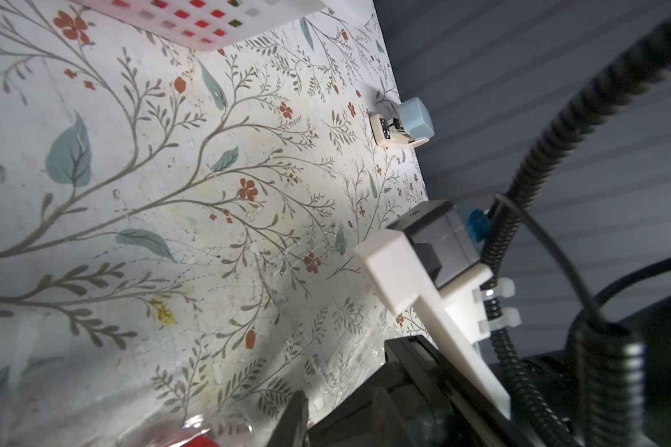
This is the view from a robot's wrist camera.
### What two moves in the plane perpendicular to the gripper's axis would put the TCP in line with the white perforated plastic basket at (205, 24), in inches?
To line the gripper up with the white perforated plastic basket at (205, 24) in its own frame, it should move 2.8 inches to the left and 4.7 inches up.

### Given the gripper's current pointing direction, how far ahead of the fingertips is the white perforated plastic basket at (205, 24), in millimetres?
The white perforated plastic basket at (205, 24) is 119 millimetres ahead.

